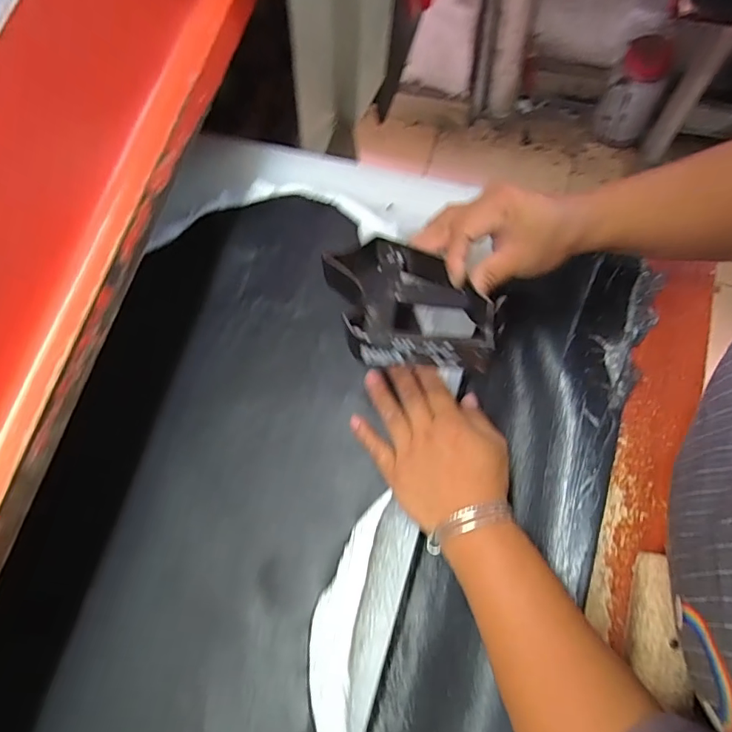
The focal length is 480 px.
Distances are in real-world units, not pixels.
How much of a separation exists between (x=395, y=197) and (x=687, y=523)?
39.3 cm

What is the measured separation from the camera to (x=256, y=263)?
49.1 cm

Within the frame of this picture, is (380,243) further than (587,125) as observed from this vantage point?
No

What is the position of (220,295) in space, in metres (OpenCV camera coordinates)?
(-0.141, -0.066, 0.495)

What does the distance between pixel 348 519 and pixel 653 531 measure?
0.26 m

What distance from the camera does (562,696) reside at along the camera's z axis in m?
0.26

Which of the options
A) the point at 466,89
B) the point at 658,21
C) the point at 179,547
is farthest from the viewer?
the point at 466,89

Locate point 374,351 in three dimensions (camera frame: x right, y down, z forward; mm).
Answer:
(6, -9, 354)

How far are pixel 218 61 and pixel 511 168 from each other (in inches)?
60.24

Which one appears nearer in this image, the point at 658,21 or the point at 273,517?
the point at 273,517

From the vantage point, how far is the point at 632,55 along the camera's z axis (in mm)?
1457

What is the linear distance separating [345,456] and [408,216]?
250mm

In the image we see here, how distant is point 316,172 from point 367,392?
0.822ft

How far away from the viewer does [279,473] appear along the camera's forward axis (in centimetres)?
41.6

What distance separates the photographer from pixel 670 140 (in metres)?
1.49

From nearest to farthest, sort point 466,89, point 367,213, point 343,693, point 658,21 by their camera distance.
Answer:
point 343,693, point 367,213, point 658,21, point 466,89

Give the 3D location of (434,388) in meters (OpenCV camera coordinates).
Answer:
(0.058, 0.021, 0.409)

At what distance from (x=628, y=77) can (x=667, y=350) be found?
1416 mm

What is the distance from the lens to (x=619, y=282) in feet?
1.52

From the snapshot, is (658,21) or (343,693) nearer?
(343,693)

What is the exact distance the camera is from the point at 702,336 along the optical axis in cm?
43.9

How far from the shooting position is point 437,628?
39.0 cm

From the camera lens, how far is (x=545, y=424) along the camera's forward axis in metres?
0.43
